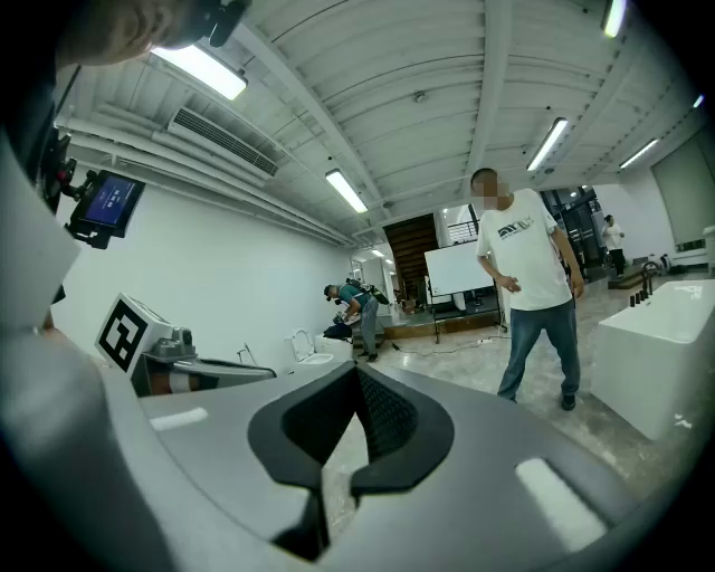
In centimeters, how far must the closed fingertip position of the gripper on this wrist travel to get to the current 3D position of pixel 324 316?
342.9

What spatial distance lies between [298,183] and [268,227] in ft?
2.904

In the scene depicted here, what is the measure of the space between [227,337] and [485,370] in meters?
2.888

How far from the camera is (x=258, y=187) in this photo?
187.5 centimetres

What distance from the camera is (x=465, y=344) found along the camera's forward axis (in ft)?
7.147

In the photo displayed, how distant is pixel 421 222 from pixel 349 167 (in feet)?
8.401

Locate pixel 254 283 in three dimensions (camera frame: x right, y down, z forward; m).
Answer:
(-1.470, 0.072, 2.153)

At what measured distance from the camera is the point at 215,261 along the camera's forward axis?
5.553 feet

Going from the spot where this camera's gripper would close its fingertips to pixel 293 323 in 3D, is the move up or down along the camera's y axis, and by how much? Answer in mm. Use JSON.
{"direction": "down", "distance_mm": 694}

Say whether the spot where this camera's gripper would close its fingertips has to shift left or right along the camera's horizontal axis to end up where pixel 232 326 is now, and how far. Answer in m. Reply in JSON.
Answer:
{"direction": "left", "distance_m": 1.527}

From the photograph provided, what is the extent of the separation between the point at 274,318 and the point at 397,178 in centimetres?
297.7

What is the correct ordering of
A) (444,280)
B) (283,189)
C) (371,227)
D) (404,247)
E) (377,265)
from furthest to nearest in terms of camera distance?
(377,265)
(404,247)
(371,227)
(444,280)
(283,189)

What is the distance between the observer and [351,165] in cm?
210.8

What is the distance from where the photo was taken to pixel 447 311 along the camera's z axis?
357.2 centimetres

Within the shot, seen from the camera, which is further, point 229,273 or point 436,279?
point 436,279

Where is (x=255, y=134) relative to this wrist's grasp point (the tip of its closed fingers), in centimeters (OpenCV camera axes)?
(-109.5, -158.5, 119.4)

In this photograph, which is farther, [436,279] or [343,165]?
[436,279]

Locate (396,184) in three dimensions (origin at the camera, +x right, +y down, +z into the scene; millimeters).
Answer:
(660, -1646, 2720)

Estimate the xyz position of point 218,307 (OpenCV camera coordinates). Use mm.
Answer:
(-1650, 350, 1636)

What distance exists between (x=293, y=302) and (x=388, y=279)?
3283 millimetres

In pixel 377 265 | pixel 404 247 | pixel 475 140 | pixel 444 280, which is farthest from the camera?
pixel 377 265

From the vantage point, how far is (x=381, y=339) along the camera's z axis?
11.036 feet

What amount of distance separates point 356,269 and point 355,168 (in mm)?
3328

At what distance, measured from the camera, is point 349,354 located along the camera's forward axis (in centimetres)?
255.0

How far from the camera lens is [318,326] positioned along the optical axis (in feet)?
10.341

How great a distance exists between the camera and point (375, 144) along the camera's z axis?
1821 millimetres

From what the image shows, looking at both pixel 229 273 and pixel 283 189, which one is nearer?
pixel 229 273
